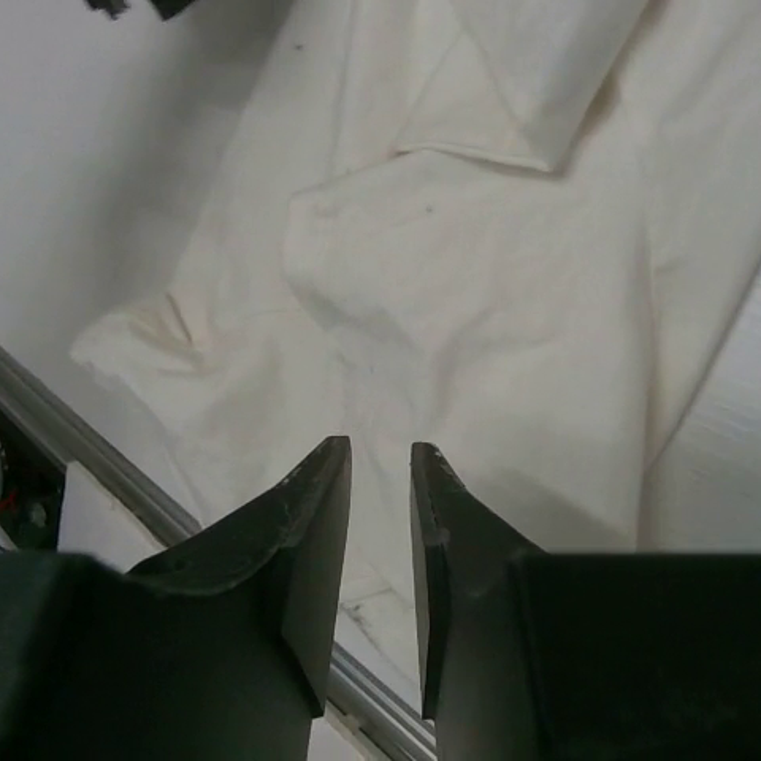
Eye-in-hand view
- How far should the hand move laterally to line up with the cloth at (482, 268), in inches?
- Estimate: 1.2 in right.
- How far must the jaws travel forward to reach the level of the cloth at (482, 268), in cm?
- Approximately 7.7 cm.
